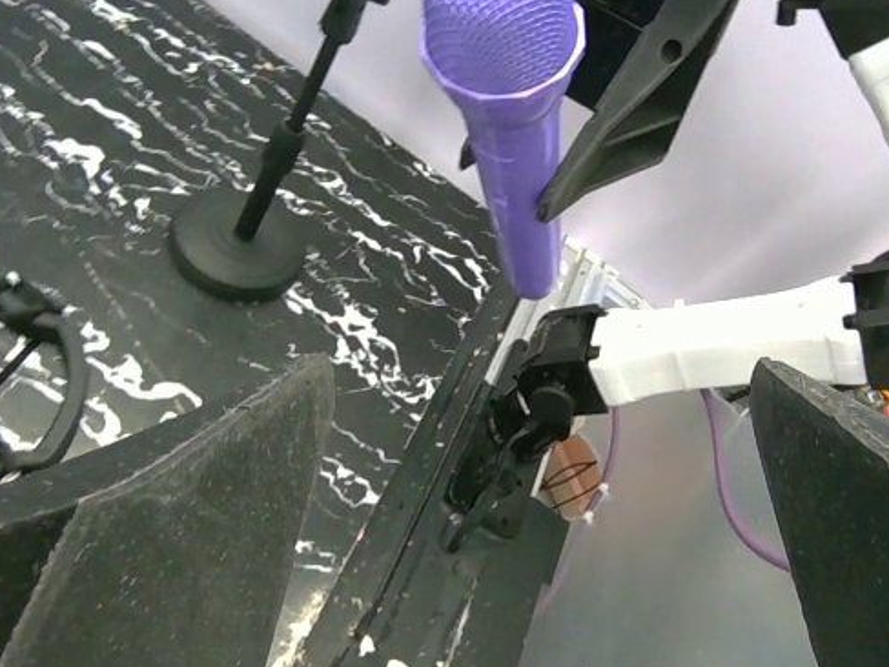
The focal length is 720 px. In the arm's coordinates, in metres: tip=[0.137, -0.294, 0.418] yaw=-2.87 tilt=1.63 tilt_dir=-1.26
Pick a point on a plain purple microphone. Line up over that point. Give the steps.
Plain purple microphone: at (503, 42)
Going straight down, the gripper lands: below the image
Gap right in the image ≈ -0.024 m
Gap up in the image ≈ 0.093 m
Image right, in the arm's axes = (cos(yaw), sin(yaw)) = (cos(-2.87), sin(-2.87)) = (-0.963, -0.268)
Image up, in the arm's axes = (-sin(yaw), cos(yaw)) = (0.268, -0.963)
Move = gap right × image right + gap up × image up = -0.024 × (-0.963, -0.268) + 0.093 × (0.268, -0.963) = (0.048, -0.083) m
Target = tip + move = (0.137, -0.294) + (0.048, -0.083) = (0.185, -0.377) m
Distance to move = √(0.048² + (-0.083)²) = 0.096 m
Lined up before moving (within 0.02 m)? 0.096 ≥ 0.02, so no
